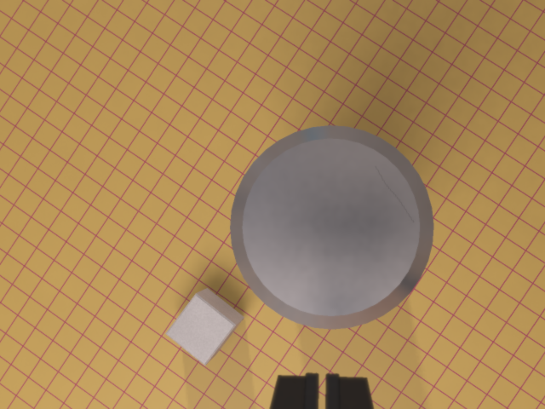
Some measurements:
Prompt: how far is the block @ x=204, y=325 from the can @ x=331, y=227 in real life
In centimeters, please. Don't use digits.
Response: Thirteen centimetres

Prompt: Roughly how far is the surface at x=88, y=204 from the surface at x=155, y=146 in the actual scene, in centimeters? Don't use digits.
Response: Four centimetres

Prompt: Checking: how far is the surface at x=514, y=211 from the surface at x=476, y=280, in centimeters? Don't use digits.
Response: Four centimetres

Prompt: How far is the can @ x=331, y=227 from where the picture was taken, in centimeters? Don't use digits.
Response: Fifteen centimetres

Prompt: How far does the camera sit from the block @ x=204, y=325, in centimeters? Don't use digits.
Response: Twenty-seven centimetres

